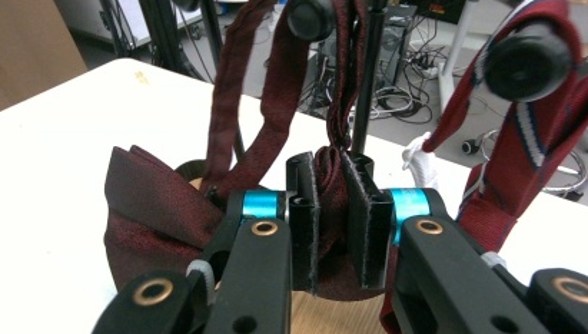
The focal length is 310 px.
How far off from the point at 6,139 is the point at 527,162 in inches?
17.88

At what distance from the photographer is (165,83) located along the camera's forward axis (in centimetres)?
44.9

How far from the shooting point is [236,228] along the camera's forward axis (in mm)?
76

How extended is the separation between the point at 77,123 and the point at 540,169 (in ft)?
1.368

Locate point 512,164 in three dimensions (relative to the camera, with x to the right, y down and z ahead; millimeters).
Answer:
(69, -1, 98)

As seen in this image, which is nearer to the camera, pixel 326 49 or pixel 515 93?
pixel 515 93

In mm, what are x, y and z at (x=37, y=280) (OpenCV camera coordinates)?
(-182, 80, 220)

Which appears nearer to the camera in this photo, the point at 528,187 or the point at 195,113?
the point at 528,187

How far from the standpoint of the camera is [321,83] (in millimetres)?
1494

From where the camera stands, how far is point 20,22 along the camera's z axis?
1.359 m

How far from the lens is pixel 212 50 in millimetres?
175

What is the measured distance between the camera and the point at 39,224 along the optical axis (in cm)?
25.5

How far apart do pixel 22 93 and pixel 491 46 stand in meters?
1.930

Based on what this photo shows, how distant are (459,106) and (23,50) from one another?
74.48 inches

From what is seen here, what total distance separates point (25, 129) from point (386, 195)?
1.397 ft

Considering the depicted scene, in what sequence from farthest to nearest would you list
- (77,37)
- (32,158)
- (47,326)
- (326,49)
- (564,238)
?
1. (77,37)
2. (326,49)
3. (32,158)
4. (564,238)
5. (47,326)

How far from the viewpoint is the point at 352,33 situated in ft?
0.394

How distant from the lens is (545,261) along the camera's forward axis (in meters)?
0.225

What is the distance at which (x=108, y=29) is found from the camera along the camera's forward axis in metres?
1.764

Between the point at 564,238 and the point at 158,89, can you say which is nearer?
the point at 564,238

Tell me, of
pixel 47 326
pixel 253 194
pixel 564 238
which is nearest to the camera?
pixel 253 194

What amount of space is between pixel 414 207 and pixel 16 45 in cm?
188.8

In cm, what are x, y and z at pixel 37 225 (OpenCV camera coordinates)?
(-21.0, 4.8, 25.3)
